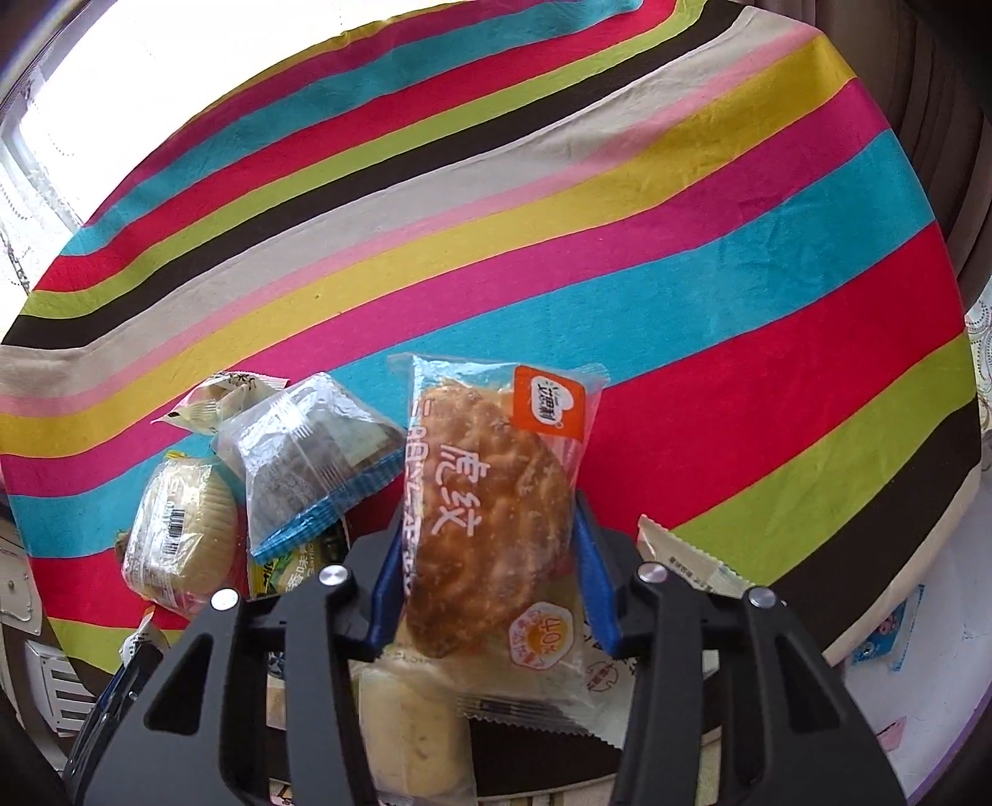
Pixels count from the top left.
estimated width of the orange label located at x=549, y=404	0.9 inches
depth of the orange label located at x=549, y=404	4.6 inches
